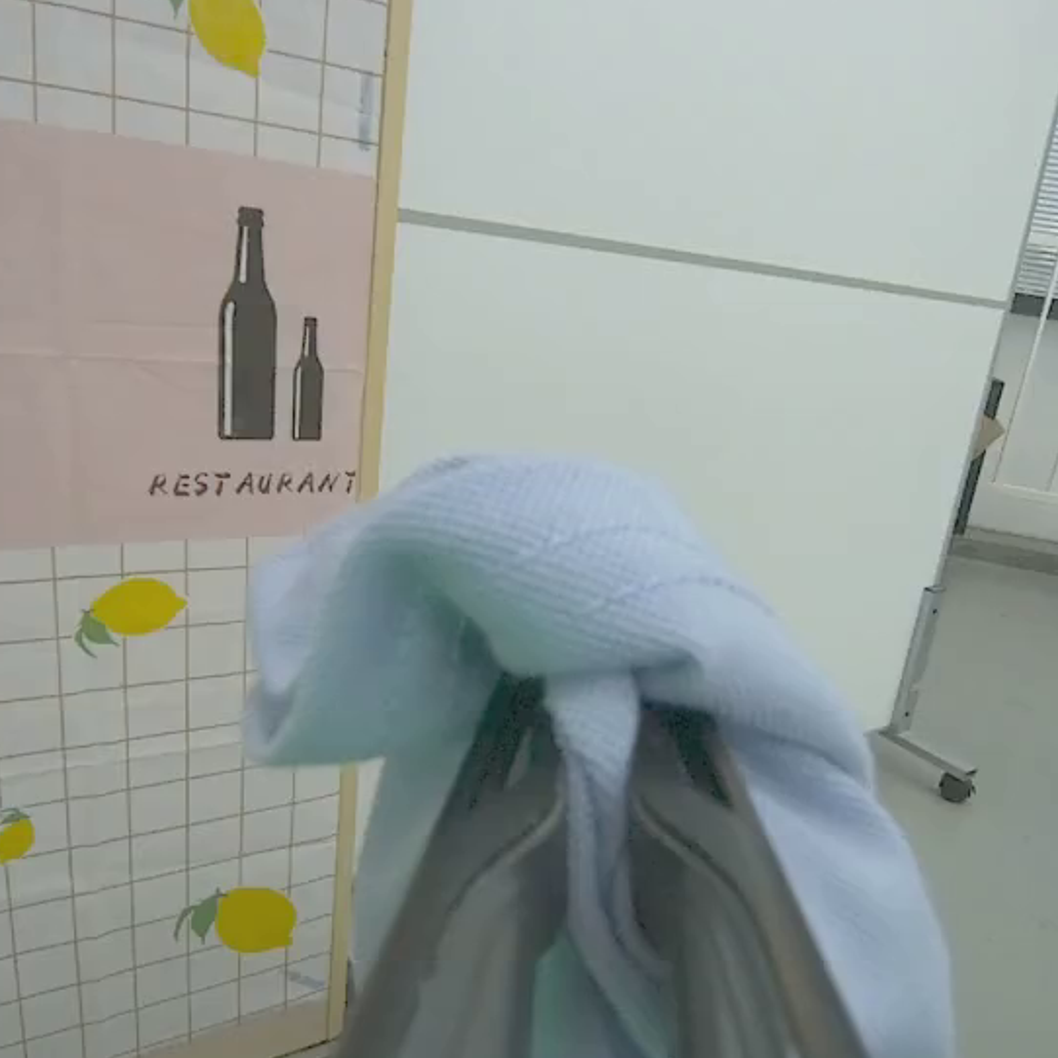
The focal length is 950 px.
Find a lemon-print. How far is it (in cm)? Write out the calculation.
Location: (137, 606)
Edges: (77, 629), (175, 591)
Size in the image = √((175 − 77)² + (629 − 591)²) = 105 px
Actual size ≈ 8.2 cm
Depth = focal length × actual size / size in the image = 950 × 8.2 / 105 = 74.2 cm
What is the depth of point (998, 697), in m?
2.359
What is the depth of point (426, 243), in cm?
100.7
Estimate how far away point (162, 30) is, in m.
0.659
